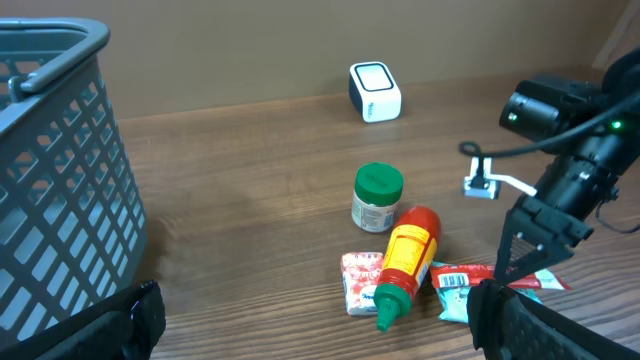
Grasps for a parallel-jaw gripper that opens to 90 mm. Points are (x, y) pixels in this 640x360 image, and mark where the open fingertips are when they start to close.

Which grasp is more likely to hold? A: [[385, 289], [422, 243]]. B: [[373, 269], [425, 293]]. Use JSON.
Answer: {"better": "B", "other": "too_narrow"}

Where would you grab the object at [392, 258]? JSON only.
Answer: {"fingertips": [[376, 256], [433, 280]]}

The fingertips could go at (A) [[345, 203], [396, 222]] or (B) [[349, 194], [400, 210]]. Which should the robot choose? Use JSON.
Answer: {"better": "B", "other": "slips"}

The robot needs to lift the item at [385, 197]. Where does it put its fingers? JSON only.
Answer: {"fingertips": [[348, 189], [407, 198]]}

